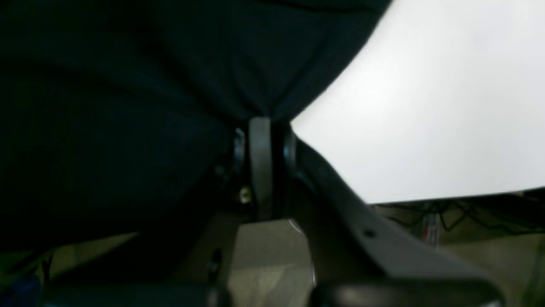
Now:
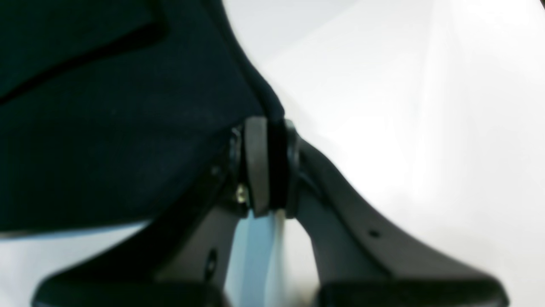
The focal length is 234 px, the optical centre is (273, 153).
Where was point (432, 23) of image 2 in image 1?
out of view
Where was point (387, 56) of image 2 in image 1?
out of view
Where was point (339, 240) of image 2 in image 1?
on the gripper
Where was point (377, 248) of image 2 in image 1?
on the gripper
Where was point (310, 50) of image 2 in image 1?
out of view
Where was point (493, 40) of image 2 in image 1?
out of view
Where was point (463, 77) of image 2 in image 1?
out of view
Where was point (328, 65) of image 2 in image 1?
out of view
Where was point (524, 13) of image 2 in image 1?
out of view
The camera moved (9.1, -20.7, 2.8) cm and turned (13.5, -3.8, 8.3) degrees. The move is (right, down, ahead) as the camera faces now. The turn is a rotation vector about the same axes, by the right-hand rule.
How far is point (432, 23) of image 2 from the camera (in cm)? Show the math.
Same point in image 1: out of view, so can't triangulate
Depth ≈ 13.3 cm
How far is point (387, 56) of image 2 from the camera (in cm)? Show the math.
Same point in image 1: out of view, so can't triangulate
Depth ≈ 12.7 cm
